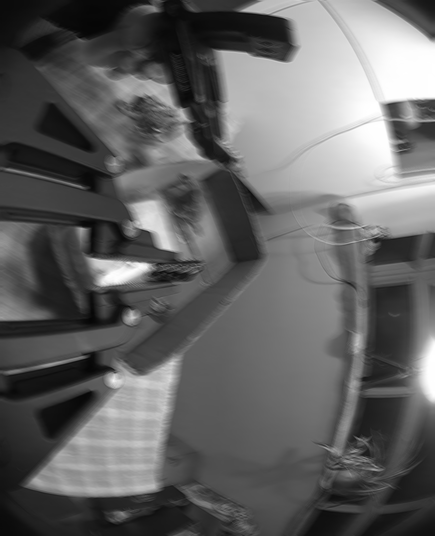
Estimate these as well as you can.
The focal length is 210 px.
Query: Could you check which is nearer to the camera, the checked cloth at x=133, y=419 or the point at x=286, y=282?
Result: The checked cloth at x=133, y=419.
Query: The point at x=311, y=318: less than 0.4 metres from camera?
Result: No.
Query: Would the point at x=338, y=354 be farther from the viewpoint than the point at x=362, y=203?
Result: No.
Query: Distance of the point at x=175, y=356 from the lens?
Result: 0.181 metres.
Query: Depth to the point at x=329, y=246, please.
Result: 0.583 metres.
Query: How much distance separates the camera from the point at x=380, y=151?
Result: 0.390 metres.
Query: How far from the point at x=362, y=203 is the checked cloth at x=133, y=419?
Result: 0.841 metres.
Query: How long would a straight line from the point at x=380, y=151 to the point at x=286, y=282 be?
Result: 0.517 metres.
